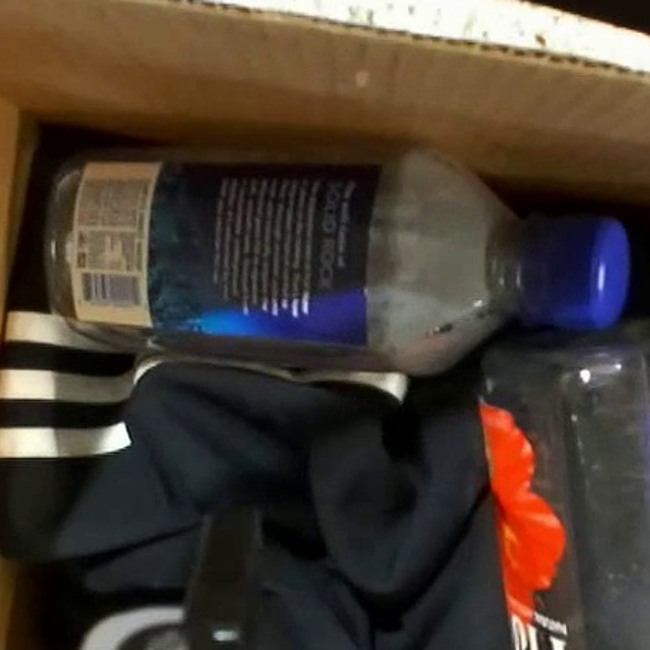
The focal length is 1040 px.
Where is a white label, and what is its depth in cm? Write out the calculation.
Location: (111, 224)
Edge pixels: (108, 322), (117, 163)
Apparent span = √((117 − 108)² + (322 − 163)²) = 159 px
Actual span ≈ 4.8 cm
Depth = focal length × actual span / apparent span = 1040 × 4.8 / 159 = 31.4 cm
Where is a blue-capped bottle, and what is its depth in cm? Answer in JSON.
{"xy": [320, 259], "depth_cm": 28.5}
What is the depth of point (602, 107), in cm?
21.7
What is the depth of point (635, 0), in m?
1.192
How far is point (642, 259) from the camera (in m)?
0.332
